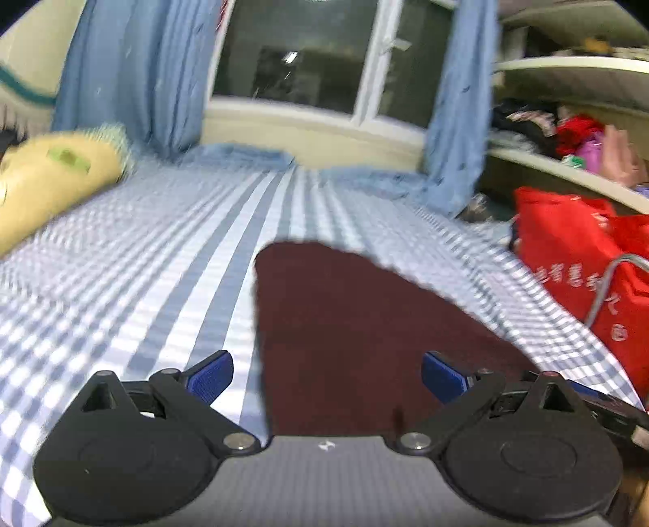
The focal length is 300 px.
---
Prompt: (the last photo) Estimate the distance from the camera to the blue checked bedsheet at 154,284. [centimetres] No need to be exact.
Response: 37

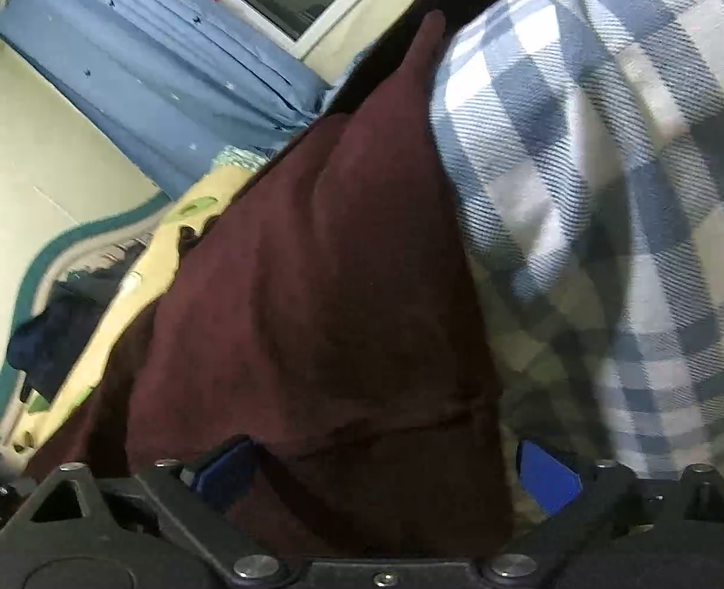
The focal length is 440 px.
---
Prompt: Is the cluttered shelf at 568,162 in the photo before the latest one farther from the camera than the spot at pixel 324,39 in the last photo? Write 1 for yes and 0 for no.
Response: 0

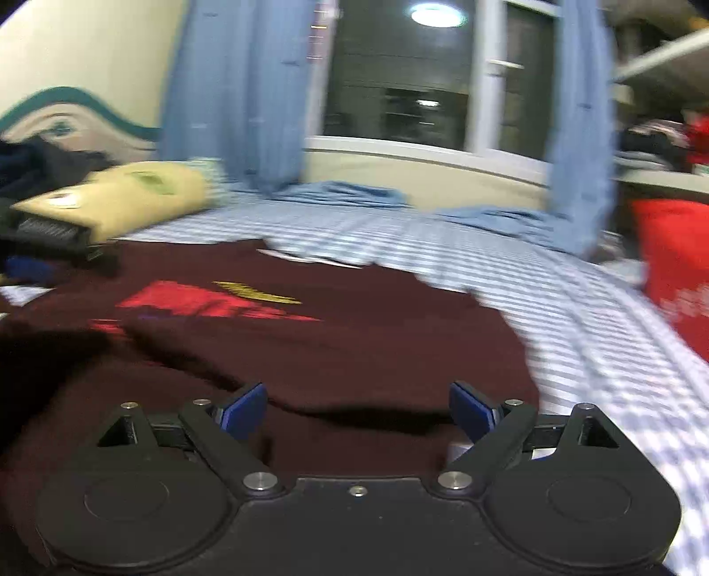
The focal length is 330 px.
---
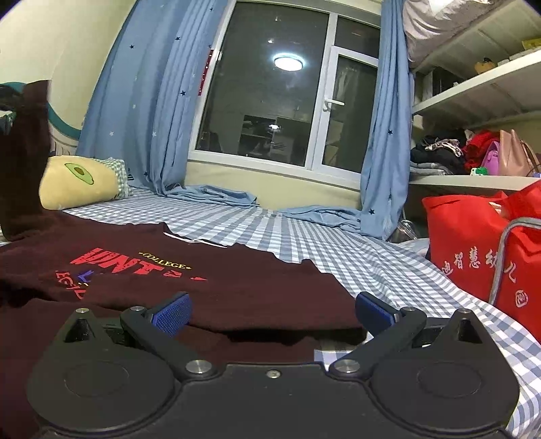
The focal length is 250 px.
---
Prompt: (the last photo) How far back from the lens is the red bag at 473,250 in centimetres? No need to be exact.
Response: 48

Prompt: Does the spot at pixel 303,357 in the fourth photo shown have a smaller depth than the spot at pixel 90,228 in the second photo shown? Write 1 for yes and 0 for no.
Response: 1

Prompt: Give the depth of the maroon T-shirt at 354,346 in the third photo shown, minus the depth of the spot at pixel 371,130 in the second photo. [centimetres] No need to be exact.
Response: 15

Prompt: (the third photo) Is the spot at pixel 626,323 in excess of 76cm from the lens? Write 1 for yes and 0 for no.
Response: 0

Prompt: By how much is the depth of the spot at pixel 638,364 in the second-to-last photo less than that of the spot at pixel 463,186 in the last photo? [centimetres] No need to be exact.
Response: 54

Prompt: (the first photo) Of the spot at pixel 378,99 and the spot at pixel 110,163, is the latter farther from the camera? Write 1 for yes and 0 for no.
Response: 0

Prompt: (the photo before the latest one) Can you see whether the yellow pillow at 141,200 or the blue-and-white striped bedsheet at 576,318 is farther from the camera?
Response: yellow pillow

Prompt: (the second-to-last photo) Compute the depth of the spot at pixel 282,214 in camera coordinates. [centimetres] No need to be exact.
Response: 100

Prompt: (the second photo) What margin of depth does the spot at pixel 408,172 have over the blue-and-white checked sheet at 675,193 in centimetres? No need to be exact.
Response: 4

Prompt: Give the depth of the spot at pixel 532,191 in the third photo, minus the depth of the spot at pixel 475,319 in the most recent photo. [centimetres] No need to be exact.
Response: 122

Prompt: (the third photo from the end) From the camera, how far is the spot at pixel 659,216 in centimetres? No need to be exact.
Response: 10

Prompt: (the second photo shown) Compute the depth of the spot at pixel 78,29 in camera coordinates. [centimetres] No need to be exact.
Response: 143

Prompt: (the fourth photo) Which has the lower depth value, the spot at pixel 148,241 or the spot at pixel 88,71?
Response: spot at pixel 148,241

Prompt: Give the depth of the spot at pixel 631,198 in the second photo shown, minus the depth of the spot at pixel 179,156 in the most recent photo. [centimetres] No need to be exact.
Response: -130

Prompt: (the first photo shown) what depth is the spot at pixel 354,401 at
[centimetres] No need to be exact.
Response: 25

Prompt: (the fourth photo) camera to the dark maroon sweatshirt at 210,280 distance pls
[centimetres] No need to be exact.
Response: 39

